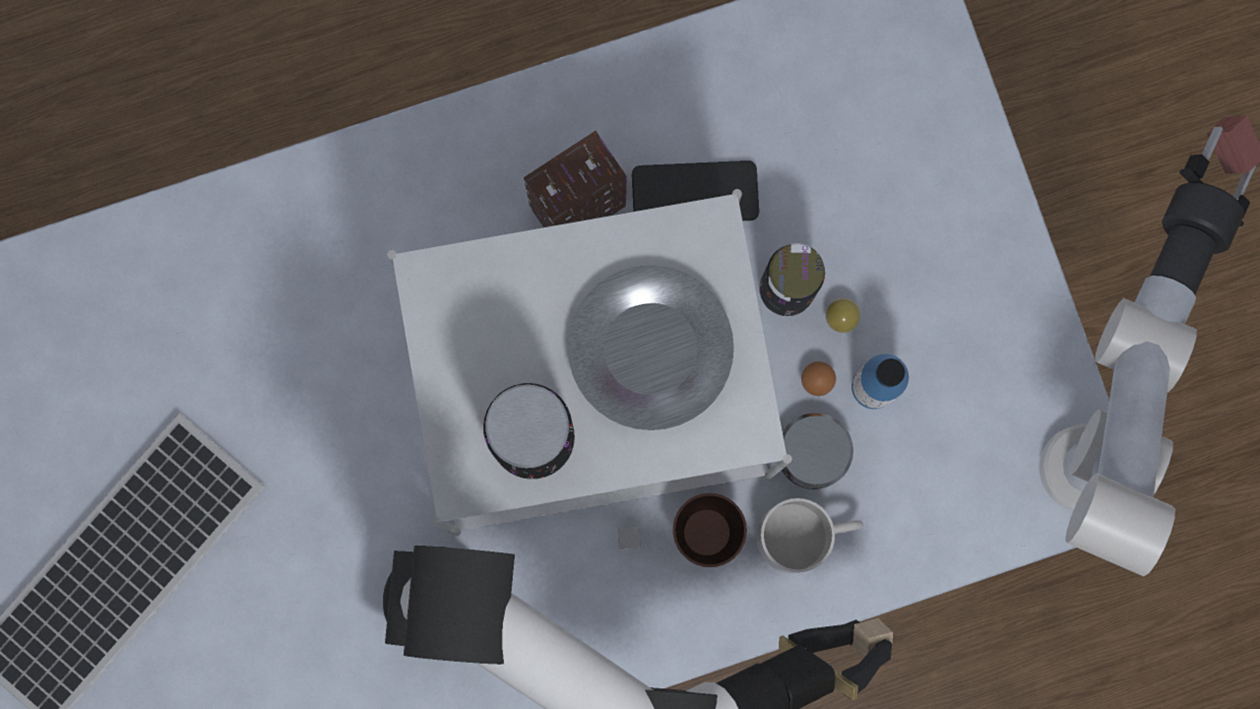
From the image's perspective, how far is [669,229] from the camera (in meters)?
2.191

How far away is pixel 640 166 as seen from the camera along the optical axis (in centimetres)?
246.9

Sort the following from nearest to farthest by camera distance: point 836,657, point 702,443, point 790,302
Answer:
point 702,443, point 790,302, point 836,657

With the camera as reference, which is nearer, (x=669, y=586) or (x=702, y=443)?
(x=702, y=443)

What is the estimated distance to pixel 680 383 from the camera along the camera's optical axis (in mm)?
2168

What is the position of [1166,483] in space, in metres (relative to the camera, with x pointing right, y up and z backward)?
(0.851, -0.205, -3.382)

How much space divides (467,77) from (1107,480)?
1637 millimetres

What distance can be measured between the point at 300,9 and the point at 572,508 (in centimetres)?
136.2

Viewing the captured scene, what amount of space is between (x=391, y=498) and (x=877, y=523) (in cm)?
55.4

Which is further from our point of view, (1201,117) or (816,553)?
(1201,117)

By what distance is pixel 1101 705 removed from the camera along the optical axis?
3.340m

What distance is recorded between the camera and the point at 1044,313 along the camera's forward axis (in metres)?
2.461

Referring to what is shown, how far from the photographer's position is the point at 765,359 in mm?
2176

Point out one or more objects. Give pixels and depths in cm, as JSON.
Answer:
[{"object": "box", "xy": [577, 184], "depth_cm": 229.8}, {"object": "can", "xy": [817, 450], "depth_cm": 240.5}]

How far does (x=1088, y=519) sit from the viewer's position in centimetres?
208.2

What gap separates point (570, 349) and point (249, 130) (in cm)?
143.7

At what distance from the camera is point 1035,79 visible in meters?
3.458

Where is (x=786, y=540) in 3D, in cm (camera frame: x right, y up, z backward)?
(17.7, -21.1, -242.4)
